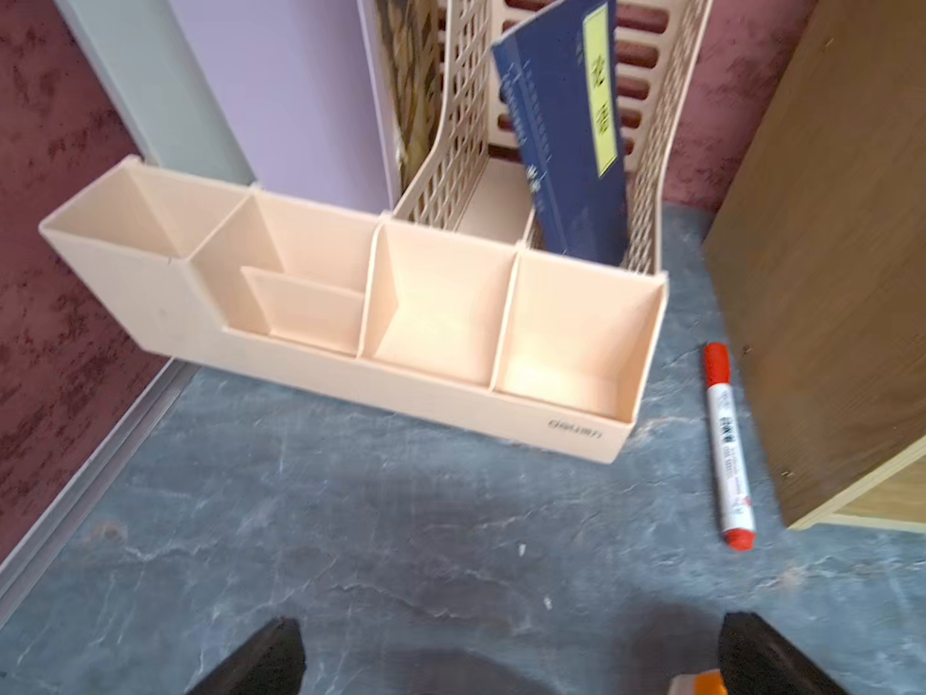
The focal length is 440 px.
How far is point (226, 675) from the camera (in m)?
0.074
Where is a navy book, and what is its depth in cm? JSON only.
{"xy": [558, 53], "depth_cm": 25.4}
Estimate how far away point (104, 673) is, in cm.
20.1
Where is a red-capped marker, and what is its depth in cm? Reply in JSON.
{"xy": [727, 452], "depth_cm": 27.8}
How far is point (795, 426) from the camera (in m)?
0.266
